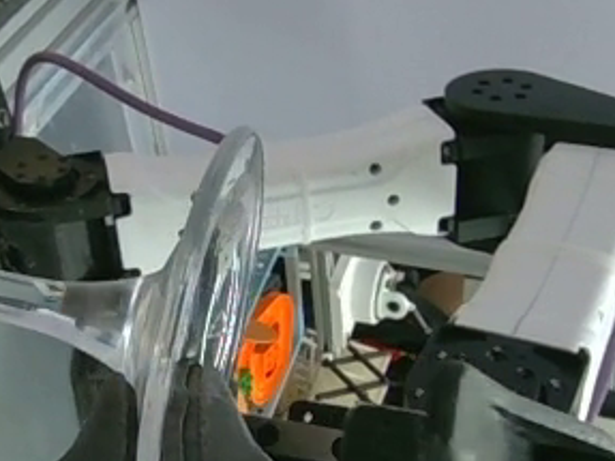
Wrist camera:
Is the point at (474,236) nearer the camera than the point at (453,37), or is it the reverse?
Answer: the point at (474,236)
Please report the distance between the lens and the point at (174,447). Report lengths in centimetres. A rough figure will do.
Answer: approx. 10 centimeters
The point at (590,348) vs the point at (547,11), which is nearer the lens?
Answer: the point at (590,348)
